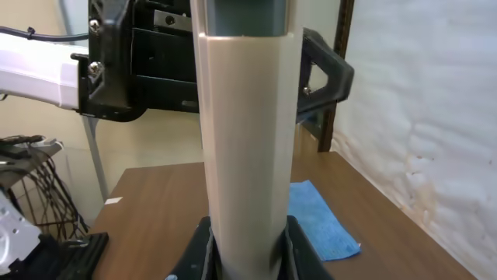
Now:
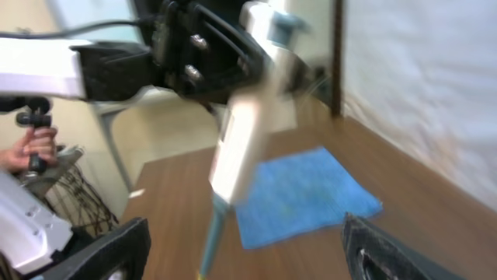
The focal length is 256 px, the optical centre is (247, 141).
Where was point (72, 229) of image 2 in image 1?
[40, 236]
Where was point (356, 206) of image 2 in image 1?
[335, 246]
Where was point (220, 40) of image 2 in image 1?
moved
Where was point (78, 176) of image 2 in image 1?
[50, 171]
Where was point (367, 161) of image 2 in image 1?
[350, 200]
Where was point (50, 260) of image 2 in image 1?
[9, 271]
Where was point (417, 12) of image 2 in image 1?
[412, 69]
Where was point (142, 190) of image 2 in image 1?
[119, 199]
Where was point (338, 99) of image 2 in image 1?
[329, 135]
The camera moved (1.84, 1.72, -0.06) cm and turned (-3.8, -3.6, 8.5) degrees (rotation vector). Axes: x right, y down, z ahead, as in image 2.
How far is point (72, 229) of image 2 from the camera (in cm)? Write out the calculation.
In image 1: (40, 236)
Lens distortion: small
Without the rotation = (40, 236) rotated by (3.8, 3.6, -8.5) degrees = (84, 240)
Shift in x = 84 - 72 = 12 px
Pixels from centre = 84 - 247 = -163 px
Depth = (focal length * move right - pixels from centre * move ahead) / shift = (256 * 1.84 - (-163) * (-0.06)) / 12 = (471.04 - 9.78) / 12 = 461.26 / 12 = 38.4 cm
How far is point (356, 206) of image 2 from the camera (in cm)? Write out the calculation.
In image 1: (335, 246)
Lens distortion: small
Without the rotation = (335, 246) rotated by (3.8, 3.6, -8.5) degrees = (365, 214)
Shift in x = 365 - 356 = 9 px, too small to triangulate
Depth by eye ~ 55.3 cm
